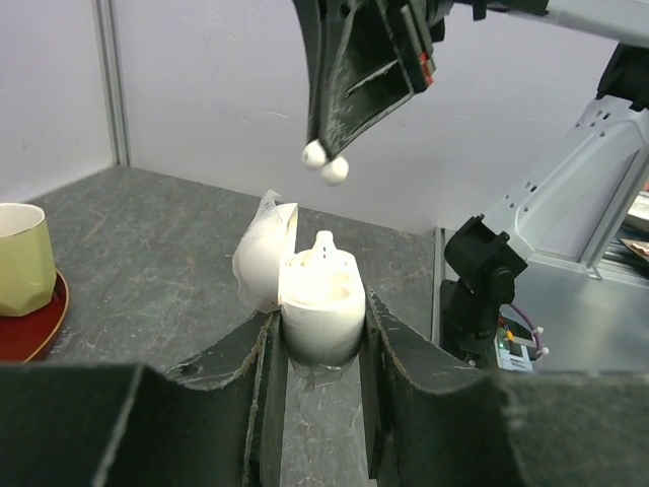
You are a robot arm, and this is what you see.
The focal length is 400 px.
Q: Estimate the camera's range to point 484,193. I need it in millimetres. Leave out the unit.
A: 762
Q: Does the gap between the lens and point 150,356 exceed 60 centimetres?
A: nope
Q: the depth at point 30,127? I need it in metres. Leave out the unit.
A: 0.693
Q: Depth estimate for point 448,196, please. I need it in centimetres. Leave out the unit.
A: 78.1
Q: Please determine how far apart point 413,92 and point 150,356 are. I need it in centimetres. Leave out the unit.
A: 38.0
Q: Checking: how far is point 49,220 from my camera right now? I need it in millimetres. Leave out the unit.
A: 640
